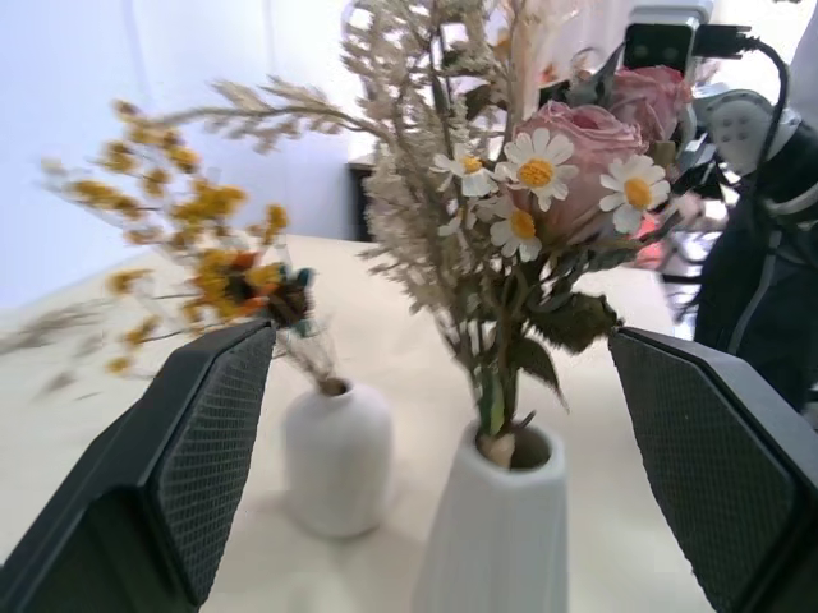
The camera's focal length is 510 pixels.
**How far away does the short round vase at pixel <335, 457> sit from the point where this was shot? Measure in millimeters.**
297 mm

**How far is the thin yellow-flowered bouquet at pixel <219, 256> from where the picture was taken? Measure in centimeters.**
24.0 cm

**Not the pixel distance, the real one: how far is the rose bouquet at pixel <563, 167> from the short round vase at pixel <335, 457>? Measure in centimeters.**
21.2 cm

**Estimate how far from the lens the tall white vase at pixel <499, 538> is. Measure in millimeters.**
199 mm

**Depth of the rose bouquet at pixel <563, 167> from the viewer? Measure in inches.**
6.2 in

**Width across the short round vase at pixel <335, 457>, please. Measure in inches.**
2.5 in

